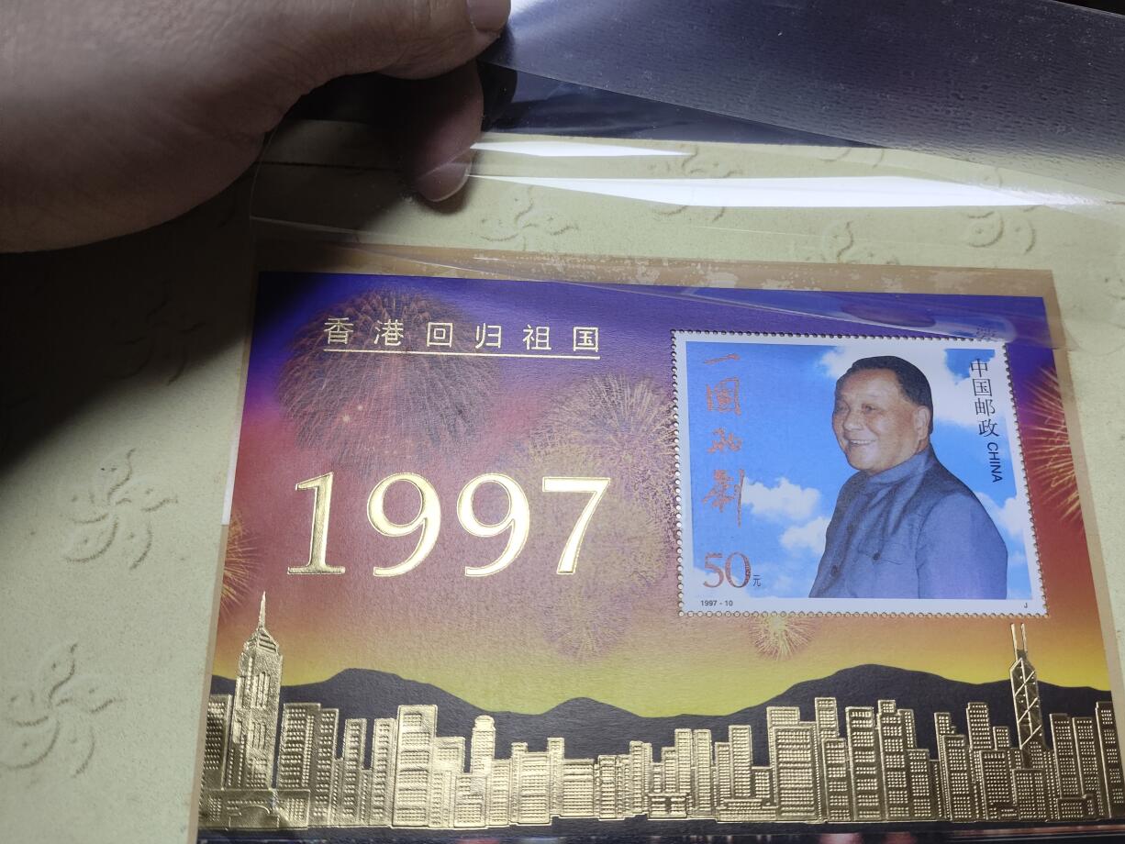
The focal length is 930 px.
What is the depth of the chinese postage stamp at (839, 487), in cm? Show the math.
Opposite edges: (677, 487), (1027, 487)
Real size ≈ 6.0 cm
Apparent size = 1027 - 677 = 350 px
Distance from the camera = focal length * real size / apparent size = 930 * 6.0 / 350 = 15.9 cm
